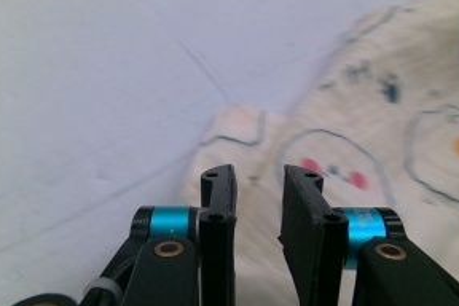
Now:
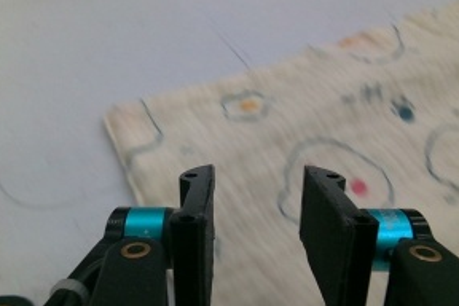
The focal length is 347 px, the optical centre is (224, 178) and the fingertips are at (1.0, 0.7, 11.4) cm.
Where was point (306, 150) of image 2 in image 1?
[296, 144]
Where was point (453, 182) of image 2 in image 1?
[427, 175]
